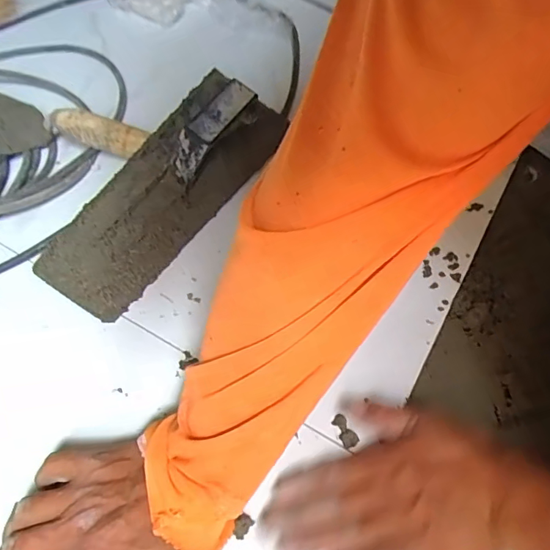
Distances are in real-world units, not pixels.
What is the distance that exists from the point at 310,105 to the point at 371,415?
9.16 inches

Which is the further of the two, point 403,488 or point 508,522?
point 403,488

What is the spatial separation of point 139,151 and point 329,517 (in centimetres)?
37.1

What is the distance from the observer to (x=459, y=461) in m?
0.30

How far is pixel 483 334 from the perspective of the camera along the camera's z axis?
0.41 meters

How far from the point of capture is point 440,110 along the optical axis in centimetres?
17.0

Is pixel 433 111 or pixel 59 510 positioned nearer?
pixel 433 111

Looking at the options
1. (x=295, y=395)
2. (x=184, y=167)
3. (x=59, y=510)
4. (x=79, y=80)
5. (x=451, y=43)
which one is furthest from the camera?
(x=79, y=80)

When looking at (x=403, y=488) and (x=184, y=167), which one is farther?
(x=184, y=167)

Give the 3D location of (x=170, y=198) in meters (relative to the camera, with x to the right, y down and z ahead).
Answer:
(-0.102, -0.074, 0.462)

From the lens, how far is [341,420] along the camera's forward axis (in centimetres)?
35.7

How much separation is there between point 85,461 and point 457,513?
23.8 cm

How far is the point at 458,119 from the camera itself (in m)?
0.17

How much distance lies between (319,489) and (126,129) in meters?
0.39

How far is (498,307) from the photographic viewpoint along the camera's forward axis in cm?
42.8

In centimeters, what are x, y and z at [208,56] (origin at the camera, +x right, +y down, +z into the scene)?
(-9.8, -32.0, 69.2)

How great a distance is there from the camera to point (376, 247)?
0.21 m

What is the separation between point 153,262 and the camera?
43.5 cm

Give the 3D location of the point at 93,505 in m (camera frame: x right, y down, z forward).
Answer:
(-0.110, 0.140, 0.287)

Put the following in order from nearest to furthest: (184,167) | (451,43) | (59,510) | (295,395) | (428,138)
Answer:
1. (451,43)
2. (428,138)
3. (295,395)
4. (59,510)
5. (184,167)

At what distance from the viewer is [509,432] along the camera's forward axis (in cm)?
36.3

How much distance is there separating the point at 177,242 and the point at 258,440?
23.6 centimetres

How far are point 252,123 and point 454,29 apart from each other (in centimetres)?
40.0
